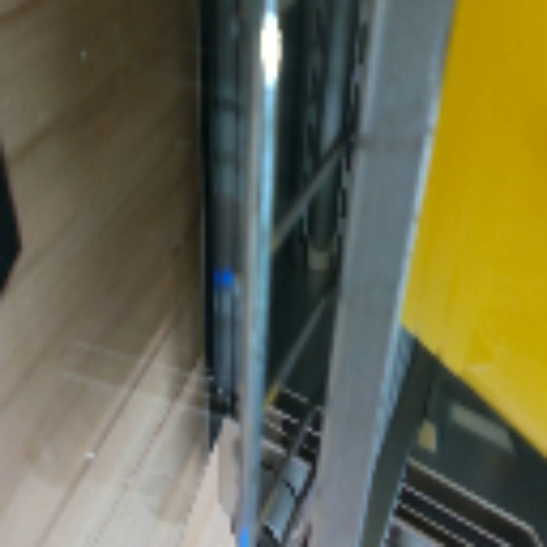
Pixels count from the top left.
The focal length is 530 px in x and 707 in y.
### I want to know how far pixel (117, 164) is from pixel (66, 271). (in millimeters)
Close to 35 mm.

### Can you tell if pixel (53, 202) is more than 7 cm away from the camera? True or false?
true

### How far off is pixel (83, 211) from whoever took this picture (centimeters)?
Estimated at 18.0 cm.

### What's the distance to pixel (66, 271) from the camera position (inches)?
It's about 7.0 in away.

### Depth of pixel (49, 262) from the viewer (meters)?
Pixel (49, 262) sits about 0.169 m away.

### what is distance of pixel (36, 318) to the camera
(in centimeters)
Around 16.7 cm.

